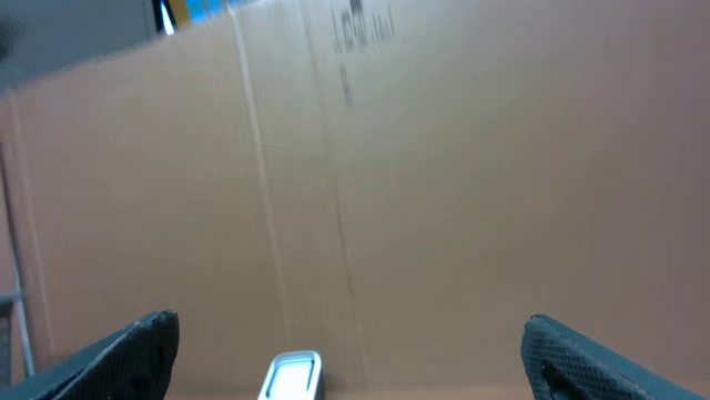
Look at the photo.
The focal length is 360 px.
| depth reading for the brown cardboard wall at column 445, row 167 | 60.9cm |
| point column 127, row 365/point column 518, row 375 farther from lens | Point column 518, row 375 |
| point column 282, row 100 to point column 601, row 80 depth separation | 13.8cm |
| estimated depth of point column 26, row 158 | 86.8cm |
